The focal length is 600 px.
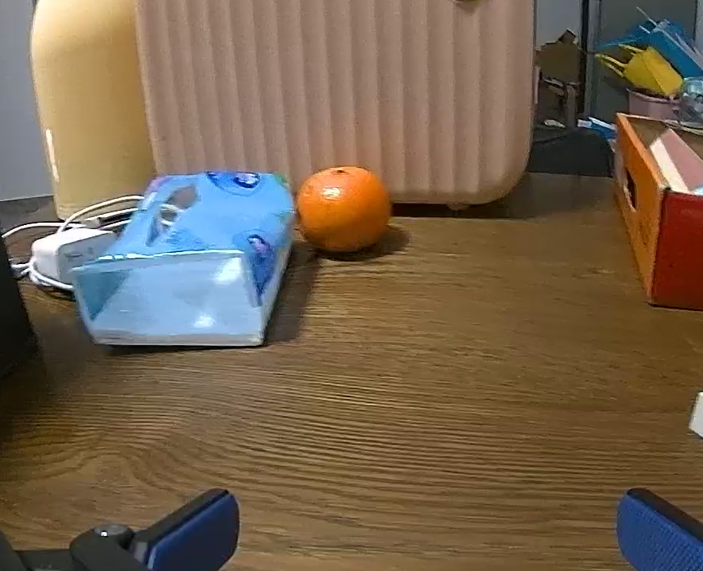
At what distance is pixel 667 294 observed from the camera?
0.301 metres

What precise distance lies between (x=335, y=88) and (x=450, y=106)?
82 mm

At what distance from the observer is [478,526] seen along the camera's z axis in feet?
0.619

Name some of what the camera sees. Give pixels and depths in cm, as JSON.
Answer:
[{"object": "thermos", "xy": [87, 79], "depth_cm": 46.6}, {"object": "pink case", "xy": [338, 64], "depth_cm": 40.5}, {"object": "tissue pack", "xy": [187, 262], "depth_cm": 28.5}, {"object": "orange", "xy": [346, 207], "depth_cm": 37.6}, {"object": "table", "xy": [433, 390], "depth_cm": 26.0}]

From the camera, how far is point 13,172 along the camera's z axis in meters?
3.107

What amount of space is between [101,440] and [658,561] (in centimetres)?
23.0

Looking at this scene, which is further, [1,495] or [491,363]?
[491,363]

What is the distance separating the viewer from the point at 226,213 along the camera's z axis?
319mm

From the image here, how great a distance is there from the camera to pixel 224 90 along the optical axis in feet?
1.409

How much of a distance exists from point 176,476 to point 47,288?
0.246 m

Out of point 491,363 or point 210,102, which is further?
point 210,102

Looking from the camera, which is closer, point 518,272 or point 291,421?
point 291,421

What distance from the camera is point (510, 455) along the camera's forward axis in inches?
8.61

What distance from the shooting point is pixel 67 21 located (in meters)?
0.442

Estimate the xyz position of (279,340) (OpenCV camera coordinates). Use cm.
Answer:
(-3.8, 2.8, 30.9)

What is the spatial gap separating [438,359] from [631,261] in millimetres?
172

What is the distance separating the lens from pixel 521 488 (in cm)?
20.2

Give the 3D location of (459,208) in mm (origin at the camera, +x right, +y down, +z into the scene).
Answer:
(82, -60, 451)
